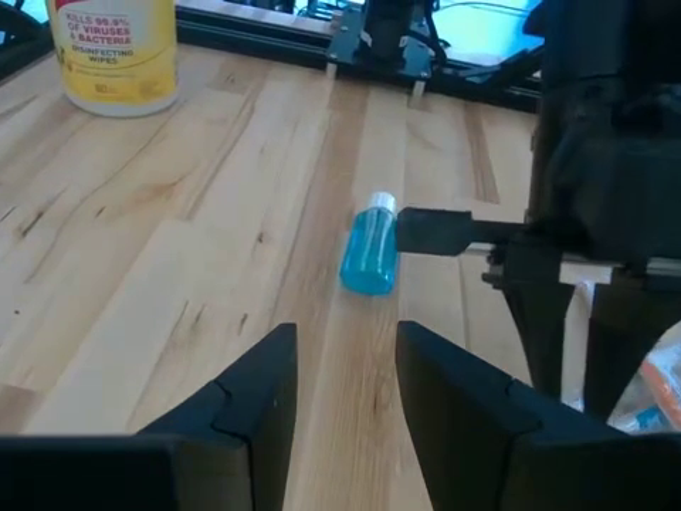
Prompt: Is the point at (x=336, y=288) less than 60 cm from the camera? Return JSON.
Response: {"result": true}

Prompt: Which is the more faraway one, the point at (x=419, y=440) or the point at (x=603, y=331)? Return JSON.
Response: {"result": "point at (x=603, y=331)"}

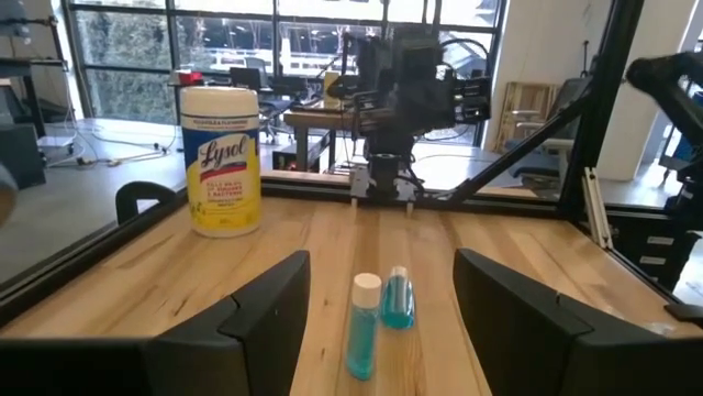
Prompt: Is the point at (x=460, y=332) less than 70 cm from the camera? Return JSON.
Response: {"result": true}

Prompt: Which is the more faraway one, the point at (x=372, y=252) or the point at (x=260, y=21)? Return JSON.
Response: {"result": "point at (x=260, y=21)"}

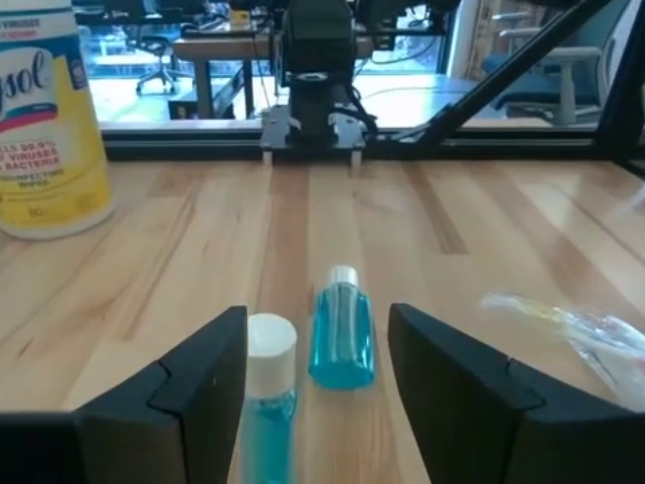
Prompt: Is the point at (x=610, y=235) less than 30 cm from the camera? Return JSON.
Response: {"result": false}

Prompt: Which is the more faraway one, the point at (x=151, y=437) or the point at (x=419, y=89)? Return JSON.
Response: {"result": "point at (x=419, y=89)"}

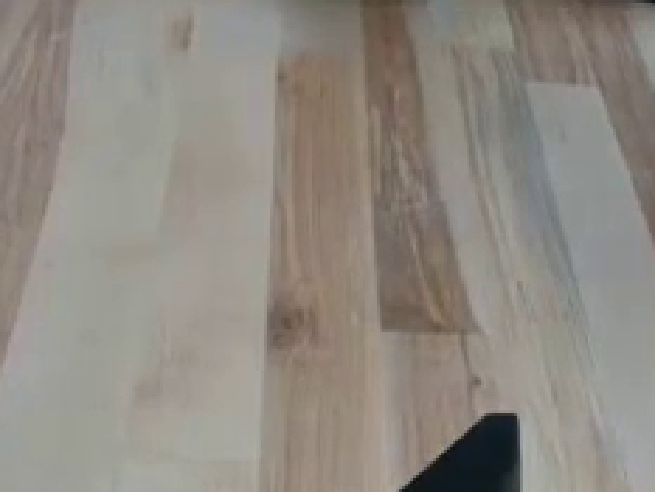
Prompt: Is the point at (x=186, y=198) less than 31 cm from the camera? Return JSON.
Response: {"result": false}

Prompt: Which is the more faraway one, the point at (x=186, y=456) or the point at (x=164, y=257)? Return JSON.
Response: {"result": "point at (x=164, y=257)"}

